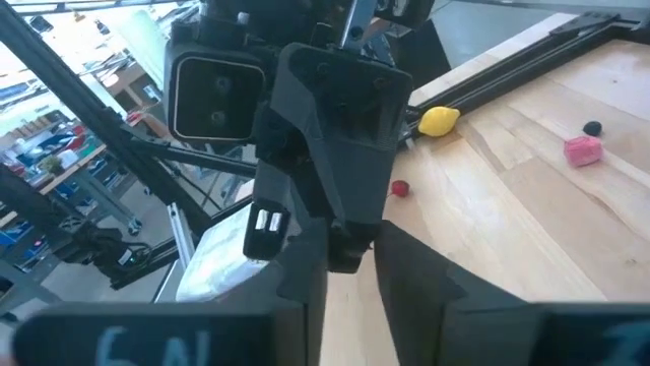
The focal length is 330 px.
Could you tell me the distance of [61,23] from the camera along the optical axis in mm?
3632

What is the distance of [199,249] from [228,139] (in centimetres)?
41.8

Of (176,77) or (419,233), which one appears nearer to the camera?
(176,77)

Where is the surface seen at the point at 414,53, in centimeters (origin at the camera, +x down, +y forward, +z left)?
(-89.9, 228.4, -62.5)

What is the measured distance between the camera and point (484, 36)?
2801 millimetres

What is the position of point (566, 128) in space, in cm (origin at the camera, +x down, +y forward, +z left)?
(-6.0, 36.4, -26.9)

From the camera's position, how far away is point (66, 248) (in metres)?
0.611

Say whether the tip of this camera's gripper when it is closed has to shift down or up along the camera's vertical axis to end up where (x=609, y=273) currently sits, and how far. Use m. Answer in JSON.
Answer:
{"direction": "down", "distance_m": 0.047}

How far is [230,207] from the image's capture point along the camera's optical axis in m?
0.639

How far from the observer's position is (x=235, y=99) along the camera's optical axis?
180 mm

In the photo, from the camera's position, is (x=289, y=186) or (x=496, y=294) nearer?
(x=496, y=294)

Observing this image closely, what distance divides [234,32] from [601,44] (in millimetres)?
517

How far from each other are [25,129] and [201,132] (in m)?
4.483

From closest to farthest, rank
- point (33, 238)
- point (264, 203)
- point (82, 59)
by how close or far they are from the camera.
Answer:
point (264, 203)
point (33, 238)
point (82, 59)

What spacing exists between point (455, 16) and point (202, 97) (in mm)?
4281

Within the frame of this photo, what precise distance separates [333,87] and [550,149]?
0.325 metres

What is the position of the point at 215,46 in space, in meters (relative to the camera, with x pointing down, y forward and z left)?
(-0.072, 0.173, 0.058)

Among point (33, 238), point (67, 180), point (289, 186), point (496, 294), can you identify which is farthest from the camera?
point (67, 180)

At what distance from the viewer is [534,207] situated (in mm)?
309

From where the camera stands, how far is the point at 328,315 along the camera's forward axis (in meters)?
0.344

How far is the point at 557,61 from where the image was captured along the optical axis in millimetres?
459

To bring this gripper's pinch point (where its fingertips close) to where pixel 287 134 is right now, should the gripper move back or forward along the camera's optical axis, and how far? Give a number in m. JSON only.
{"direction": "forward", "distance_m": 0.057}

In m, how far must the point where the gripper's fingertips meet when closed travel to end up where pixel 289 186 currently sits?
0.060

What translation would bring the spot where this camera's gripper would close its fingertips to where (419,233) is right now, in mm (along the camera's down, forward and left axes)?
(37, 254, -94)

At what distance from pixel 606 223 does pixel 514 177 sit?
0.330 feet

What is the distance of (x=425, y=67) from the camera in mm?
2301
